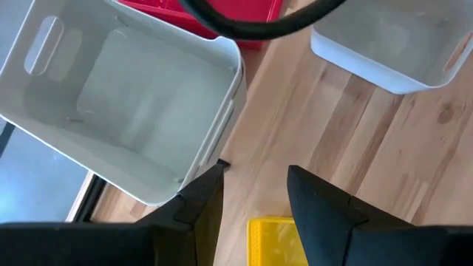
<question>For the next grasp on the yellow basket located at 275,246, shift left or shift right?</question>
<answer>Right</answer>
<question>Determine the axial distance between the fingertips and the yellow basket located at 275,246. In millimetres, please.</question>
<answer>213 millimetres</answer>
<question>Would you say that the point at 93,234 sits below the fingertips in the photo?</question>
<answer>Yes</answer>
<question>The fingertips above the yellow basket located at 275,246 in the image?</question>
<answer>Yes</answer>
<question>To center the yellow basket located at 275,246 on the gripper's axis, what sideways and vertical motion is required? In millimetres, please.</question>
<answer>50 millimetres to the right and 254 millimetres down</answer>
